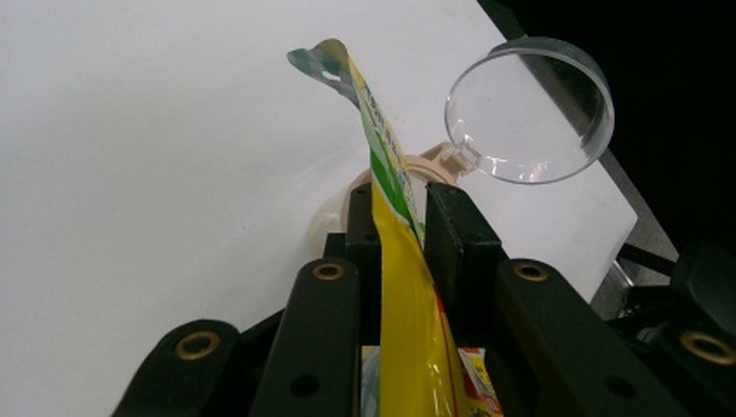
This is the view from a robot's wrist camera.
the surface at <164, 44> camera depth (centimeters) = 26.8
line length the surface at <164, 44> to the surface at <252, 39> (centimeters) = 6.4
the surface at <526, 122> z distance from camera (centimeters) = 20.2
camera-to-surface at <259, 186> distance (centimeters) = 27.5
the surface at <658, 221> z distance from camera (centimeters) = 124.5
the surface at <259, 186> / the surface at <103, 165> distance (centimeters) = 9.7
